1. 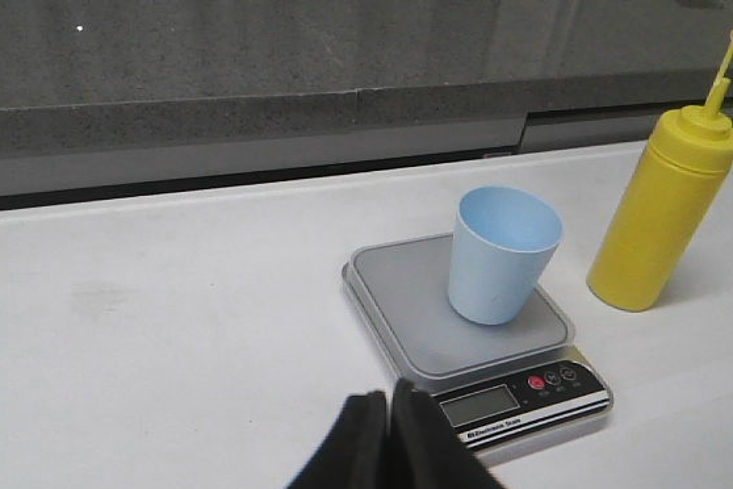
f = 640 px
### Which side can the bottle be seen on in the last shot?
right

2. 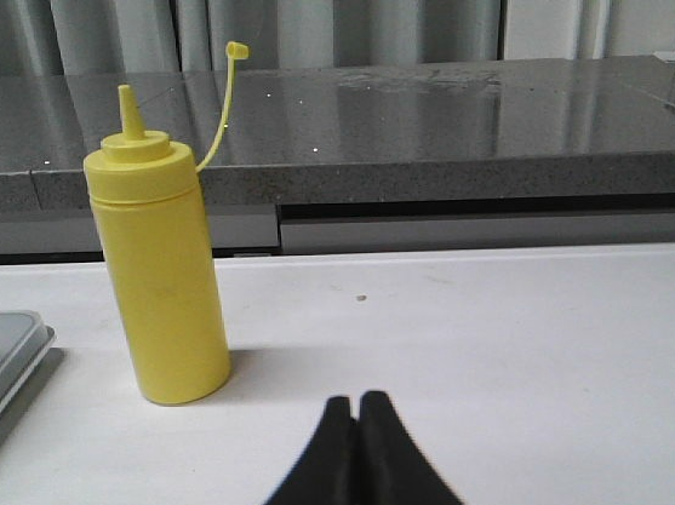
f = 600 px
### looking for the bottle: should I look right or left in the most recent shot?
left

